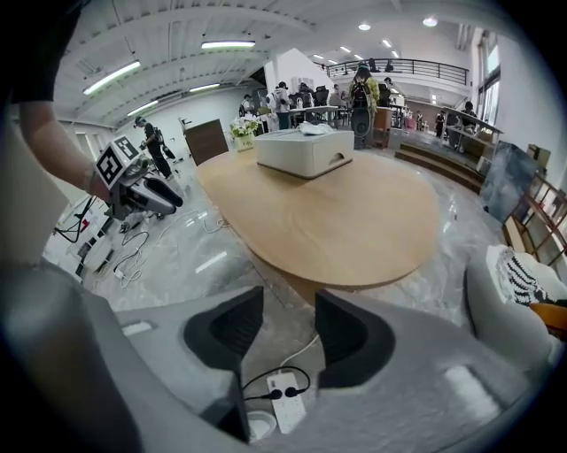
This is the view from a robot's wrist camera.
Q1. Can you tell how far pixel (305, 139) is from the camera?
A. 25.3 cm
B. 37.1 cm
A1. A.

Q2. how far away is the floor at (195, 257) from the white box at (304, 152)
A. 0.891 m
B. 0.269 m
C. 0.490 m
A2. A.

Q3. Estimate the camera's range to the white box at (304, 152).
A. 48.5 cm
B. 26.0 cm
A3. B.

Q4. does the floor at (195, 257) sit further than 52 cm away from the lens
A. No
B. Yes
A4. B.

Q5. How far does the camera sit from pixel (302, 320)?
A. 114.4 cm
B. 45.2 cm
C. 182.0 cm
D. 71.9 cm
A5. B.

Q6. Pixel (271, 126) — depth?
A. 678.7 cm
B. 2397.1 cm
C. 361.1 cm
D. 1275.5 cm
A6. C.

